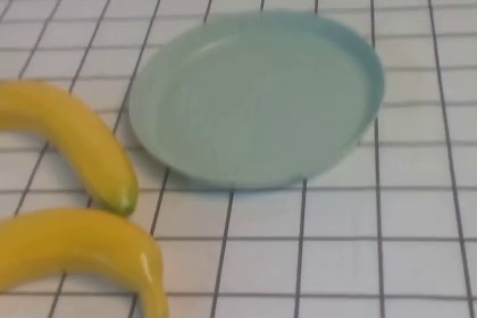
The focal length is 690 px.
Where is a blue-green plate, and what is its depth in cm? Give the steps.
Position in the image: (257, 100)
Edge pixels: (131, 99), (382, 99)
Apparent size = 382 - 131 = 251 px
True size ≈ 17.8 cm
Distance = focal length * true size / apparent size = 690 * 17.8 / 251 = 48.9 cm
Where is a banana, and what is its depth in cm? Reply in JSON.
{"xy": [30, 106], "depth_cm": 47.9}
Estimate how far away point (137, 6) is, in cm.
60.2
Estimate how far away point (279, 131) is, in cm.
47.0
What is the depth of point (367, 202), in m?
0.424
